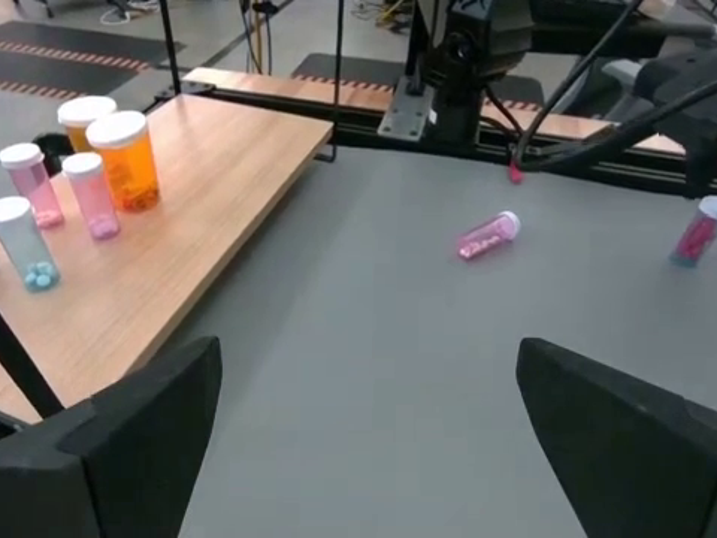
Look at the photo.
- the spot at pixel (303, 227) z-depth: 46.0 centimetres
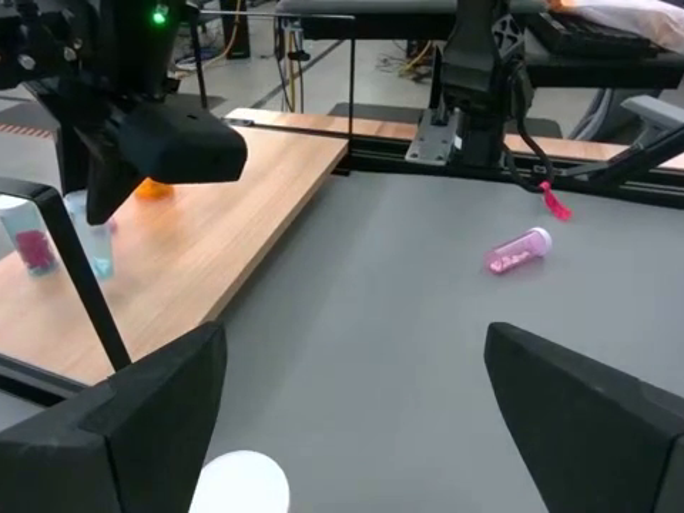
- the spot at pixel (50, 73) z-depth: 20.4 centimetres
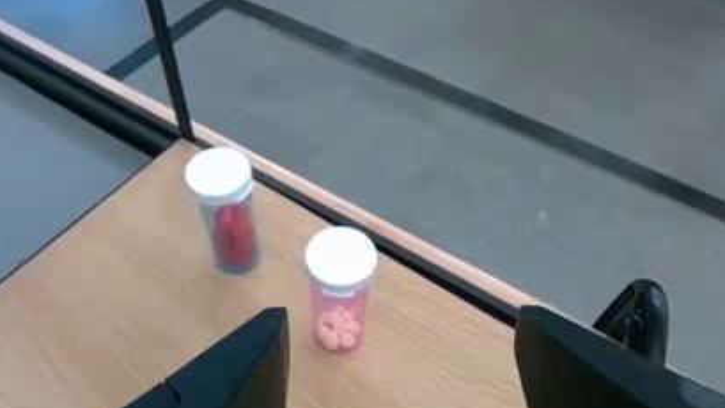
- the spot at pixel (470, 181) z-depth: 152.1 centimetres
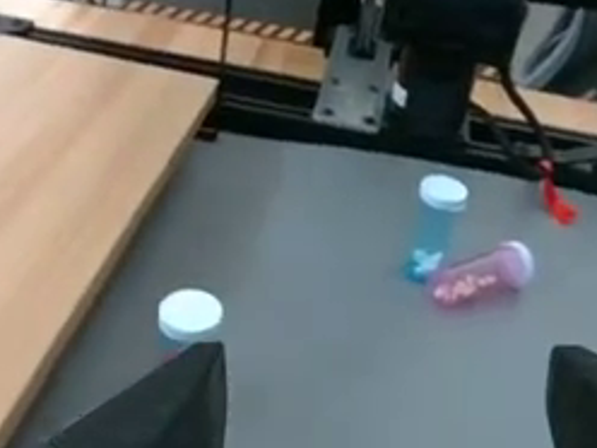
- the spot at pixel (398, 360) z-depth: 40.2 centimetres
